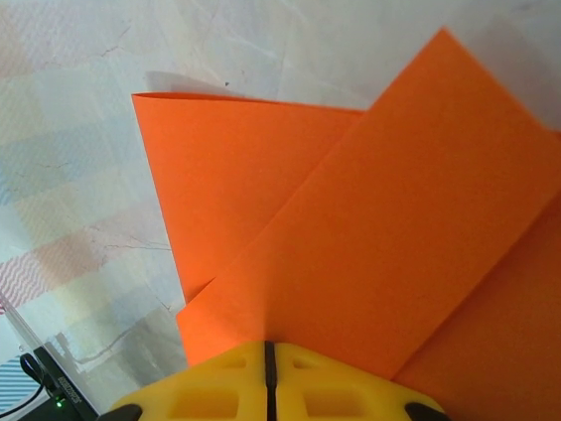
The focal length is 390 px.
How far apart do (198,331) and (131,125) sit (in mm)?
58

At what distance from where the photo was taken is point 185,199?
89mm

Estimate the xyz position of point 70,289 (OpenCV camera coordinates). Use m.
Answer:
(-0.121, 0.046, 0.220)

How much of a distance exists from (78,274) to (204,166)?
0.149 m

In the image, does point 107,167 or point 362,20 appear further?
point 107,167

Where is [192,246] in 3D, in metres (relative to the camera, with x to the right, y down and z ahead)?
(-0.022, 0.009, 0.096)

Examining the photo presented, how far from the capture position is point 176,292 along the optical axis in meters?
0.120

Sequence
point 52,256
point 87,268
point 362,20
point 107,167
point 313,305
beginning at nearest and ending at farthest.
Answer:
1. point 362,20
2. point 313,305
3. point 107,167
4. point 87,268
5. point 52,256

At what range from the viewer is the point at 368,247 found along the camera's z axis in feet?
0.197

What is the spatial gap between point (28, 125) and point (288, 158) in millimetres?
138

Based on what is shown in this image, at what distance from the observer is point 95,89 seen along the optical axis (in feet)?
0.335

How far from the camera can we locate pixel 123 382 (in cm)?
22.5

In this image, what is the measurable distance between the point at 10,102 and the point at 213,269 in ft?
0.423

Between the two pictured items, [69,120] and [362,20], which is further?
[69,120]

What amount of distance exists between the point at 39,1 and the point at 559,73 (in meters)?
0.122

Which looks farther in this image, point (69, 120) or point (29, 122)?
point (29, 122)

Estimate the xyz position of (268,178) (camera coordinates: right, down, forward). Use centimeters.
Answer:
(-0.2, -0.6, 6.9)

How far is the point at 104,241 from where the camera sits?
0.480 feet

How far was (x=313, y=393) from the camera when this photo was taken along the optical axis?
0.069m

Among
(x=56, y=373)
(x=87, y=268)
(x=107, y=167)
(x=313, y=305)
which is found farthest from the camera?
(x=56, y=373)

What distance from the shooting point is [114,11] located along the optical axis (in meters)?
0.082

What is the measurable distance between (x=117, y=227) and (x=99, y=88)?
1.96 inches

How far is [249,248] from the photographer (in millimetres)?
79
